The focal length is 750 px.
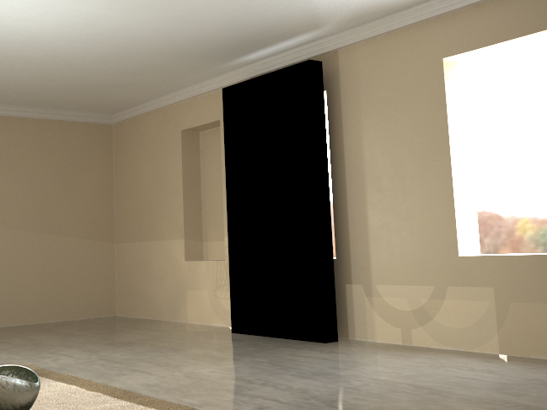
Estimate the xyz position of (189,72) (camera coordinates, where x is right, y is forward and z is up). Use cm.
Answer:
(-79, 687, 124)

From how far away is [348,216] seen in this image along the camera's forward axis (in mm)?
5791

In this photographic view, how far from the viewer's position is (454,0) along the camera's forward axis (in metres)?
4.94

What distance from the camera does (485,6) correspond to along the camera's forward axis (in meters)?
4.82

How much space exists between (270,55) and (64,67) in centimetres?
184

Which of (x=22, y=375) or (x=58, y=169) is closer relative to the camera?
(x=22, y=375)

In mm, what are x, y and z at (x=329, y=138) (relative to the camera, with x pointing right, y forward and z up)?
(449, 5944, 529)

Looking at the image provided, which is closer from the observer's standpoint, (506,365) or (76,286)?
(506,365)

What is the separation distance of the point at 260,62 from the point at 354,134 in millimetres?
1311

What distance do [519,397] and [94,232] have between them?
600 centimetres

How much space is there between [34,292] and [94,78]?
2.58 meters

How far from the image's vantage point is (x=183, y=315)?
24.9 ft

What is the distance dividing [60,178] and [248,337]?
3412mm

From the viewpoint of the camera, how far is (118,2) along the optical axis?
4831mm

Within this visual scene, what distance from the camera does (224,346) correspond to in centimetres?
567

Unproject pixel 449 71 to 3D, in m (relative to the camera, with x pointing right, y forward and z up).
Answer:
(1.21, 5.12, 0.92)

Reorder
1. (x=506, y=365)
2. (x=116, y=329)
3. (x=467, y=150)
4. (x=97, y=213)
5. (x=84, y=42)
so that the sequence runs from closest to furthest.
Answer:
(x=506, y=365) → (x=467, y=150) → (x=84, y=42) → (x=116, y=329) → (x=97, y=213)

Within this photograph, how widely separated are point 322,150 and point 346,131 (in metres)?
0.26

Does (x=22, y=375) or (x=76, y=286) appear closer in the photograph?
(x=22, y=375)

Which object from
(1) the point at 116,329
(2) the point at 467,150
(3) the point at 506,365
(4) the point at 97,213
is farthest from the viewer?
(4) the point at 97,213

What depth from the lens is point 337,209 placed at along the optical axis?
588 centimetres

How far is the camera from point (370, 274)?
5.62 meters

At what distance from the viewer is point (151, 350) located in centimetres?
559
